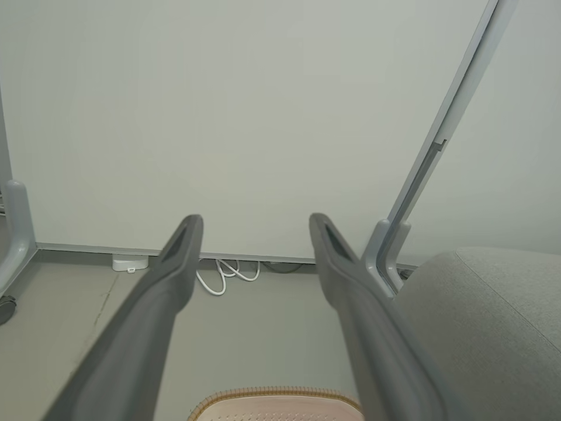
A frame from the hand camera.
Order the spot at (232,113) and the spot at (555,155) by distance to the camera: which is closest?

The spot at (232,113).

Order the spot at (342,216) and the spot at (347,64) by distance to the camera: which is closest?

The spot at (347,64).

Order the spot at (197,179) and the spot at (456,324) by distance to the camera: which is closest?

The spot at (456,324).

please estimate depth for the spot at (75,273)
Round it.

71 cm.

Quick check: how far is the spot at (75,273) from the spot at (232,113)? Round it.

58 cm.

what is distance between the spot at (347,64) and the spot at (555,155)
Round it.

75 cm.

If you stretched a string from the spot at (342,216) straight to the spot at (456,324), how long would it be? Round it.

39 cm.

